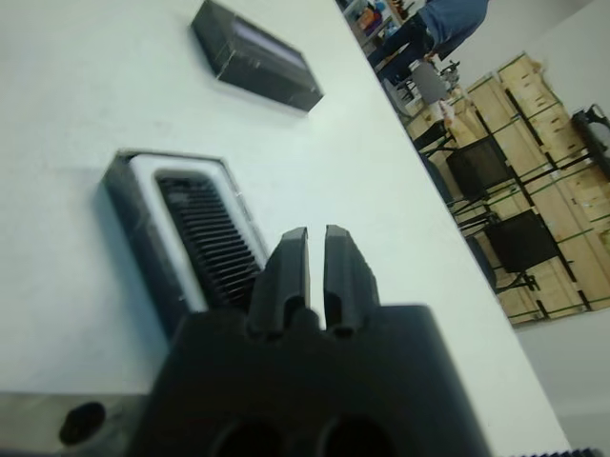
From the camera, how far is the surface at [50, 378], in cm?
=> The depth is 8 cm.
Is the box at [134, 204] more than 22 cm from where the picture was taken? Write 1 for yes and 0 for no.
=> 0
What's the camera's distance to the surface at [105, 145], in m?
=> It's 0.13 m away.
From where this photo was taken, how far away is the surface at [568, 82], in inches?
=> It's 99 in away.
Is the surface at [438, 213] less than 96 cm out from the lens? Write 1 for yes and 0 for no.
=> 1
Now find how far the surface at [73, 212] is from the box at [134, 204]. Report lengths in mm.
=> Best guess: 24 mm.
